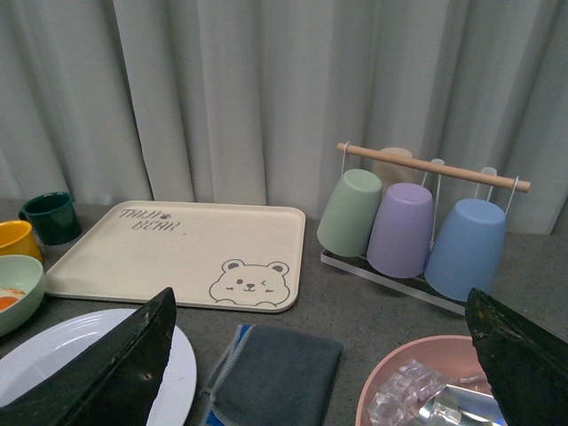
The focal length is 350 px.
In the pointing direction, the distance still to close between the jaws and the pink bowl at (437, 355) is 5.2 in.
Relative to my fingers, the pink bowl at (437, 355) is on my right.
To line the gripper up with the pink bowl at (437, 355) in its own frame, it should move 5.0 in right and 7.6 in down.
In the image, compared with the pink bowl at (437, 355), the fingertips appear higher.
